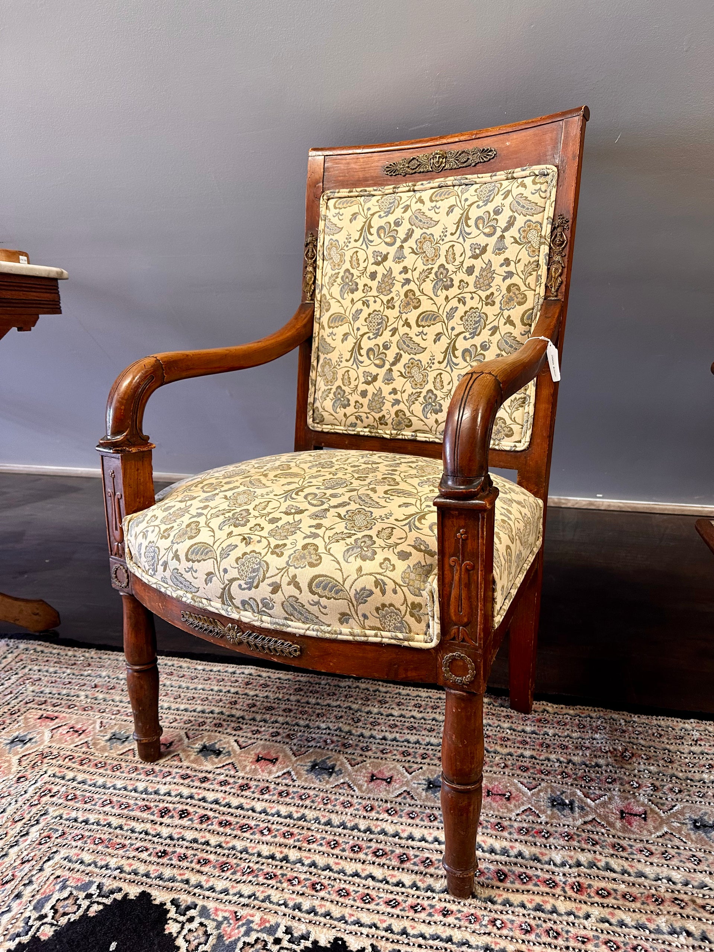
**Question:** Tell me the distance between the upholstered chair back seen at (x=425, y=299) and the carved arm support seen at (x=477, y=509). In feet, please. Roughly is fine. Spell it out.
**Answer:** Two feet

**Question:** Would a ruler show the upholstered chair back as wider than 3.6 feet?
**Answer:** No

**Question:** longest dimension the seat cushion seen at (x=321, y=544)
In feet, please. Roughly is fine. Spell it out.
**Answer:** Two feet

**Question:** Which one is closer to the lens, the upholstered chair back or the seat cushion seen at (x=321, y=544), in this image?
**Answer:** The seat cushion

